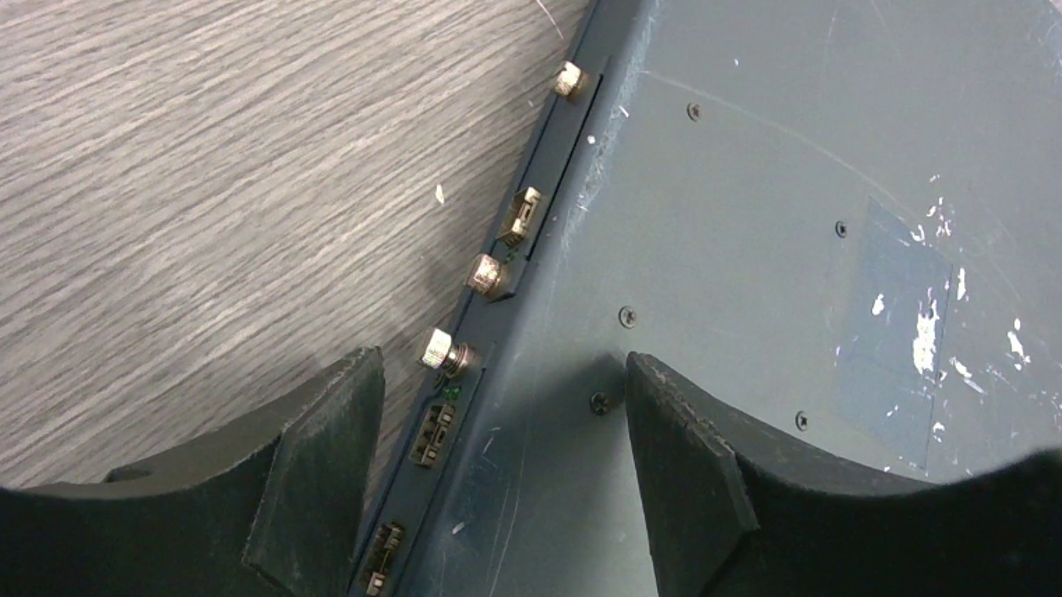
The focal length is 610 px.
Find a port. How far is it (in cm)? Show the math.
Position in the image: (440, 414)
Edge pixels: (419, 465), (445, 404)
Span in the image = sqrt((445 - 419)**2 + (465 - 404)**2) = 66 px
Real span ~ 1.6 cm
Depth = focal length * real span / span in the image = 610 * 1.6 / 66 = 14.8 cm
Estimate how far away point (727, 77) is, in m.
0.186
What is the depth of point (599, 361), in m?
0.151
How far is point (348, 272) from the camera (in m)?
0.168
